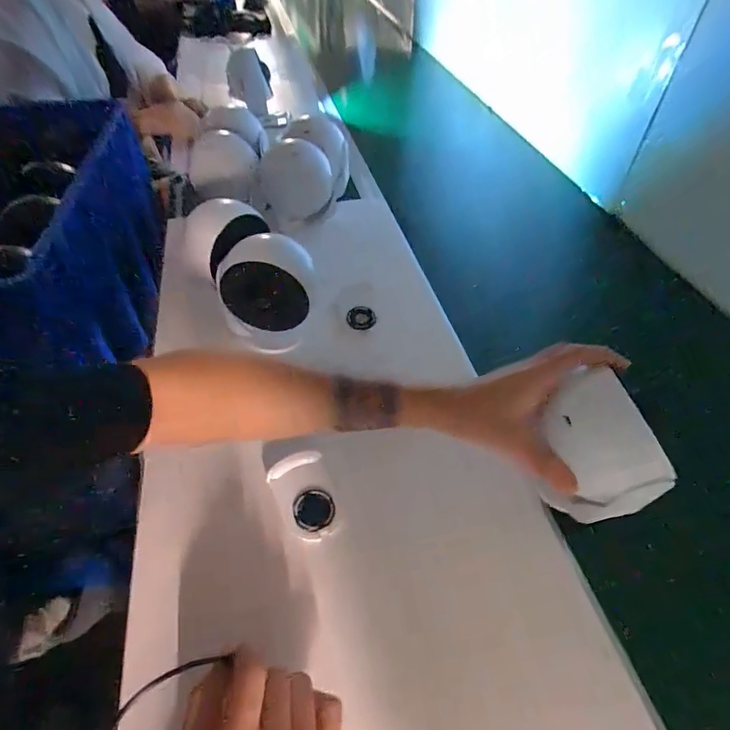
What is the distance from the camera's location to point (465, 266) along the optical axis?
132.7 cm

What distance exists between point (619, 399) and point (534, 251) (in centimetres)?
95.3

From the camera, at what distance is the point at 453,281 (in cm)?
138.1

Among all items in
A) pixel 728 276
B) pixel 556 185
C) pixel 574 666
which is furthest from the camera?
pixel 556 185

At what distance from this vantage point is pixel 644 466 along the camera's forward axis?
336 millimetres

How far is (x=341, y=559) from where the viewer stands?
0.494 metres

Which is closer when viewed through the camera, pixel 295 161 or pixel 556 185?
pixel 295 161

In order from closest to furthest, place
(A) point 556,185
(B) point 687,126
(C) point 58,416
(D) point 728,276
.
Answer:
(C) point 58,416 → (B) point 687,126 → (D) point 728,276 → (A) point 556,185

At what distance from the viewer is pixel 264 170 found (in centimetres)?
75.5

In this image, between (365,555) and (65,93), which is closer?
(365,555)

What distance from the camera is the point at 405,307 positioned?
82.5 centimetres

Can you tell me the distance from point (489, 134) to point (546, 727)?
1145mm

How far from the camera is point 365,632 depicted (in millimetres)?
481

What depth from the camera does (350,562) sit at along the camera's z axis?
494 millimetres

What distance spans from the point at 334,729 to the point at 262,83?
48.07 inches

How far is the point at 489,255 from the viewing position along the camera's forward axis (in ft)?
4.150

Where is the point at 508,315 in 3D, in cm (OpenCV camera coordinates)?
(40.3, -13.9, 129.1)

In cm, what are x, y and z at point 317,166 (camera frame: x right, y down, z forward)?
(-7.6, -32.2, 74.9)

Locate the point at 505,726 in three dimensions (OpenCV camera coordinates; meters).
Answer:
(0.131, 0.334, 0.430)

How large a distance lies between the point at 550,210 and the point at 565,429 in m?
0.962

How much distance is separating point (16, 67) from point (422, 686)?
3.811 ft

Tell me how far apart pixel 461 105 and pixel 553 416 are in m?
0.977

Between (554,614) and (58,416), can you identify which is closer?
(58,416)
